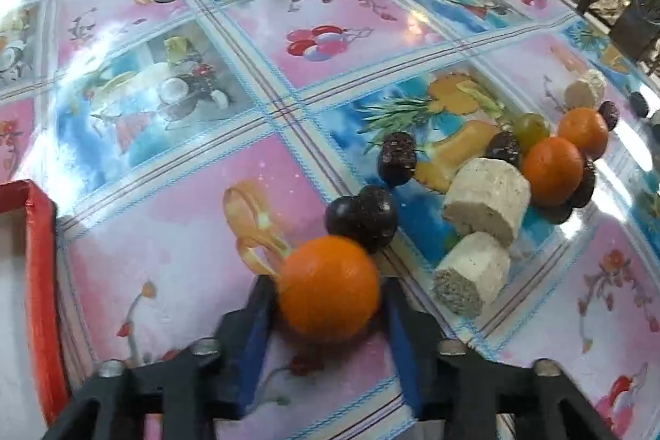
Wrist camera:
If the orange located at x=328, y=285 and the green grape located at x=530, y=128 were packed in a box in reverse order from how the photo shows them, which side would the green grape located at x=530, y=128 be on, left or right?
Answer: Left
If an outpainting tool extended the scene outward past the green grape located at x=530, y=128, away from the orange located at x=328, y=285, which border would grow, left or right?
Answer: Right
